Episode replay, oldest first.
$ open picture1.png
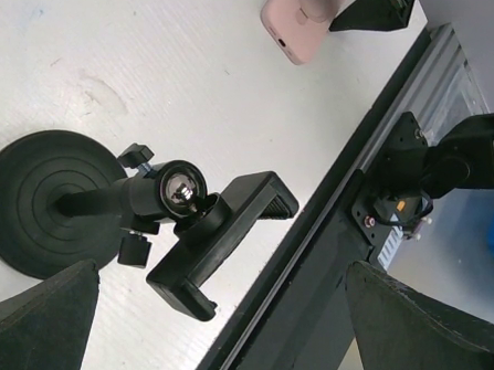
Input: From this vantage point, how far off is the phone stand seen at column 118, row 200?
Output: roughly 8.4 inches
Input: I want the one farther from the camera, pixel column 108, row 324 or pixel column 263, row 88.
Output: pixel column 263, row 88
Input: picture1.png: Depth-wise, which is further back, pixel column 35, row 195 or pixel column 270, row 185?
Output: pixel column 35, row 195
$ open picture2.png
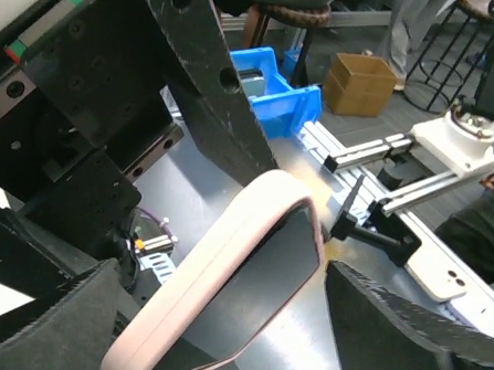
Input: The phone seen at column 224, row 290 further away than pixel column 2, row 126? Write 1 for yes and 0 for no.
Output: 0
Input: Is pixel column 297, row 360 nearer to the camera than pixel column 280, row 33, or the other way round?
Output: pixel column 297, row 360
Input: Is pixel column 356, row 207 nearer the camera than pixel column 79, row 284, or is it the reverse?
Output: pixel column 79, row 284
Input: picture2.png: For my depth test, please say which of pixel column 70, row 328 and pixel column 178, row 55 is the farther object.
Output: pixel column 178, row 55
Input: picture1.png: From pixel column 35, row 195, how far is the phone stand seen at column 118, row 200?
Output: roughly 4.7 inches
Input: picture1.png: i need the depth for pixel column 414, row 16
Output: roughly 25.8 inches
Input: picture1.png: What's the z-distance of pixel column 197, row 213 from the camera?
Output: roughly 7.4 inches
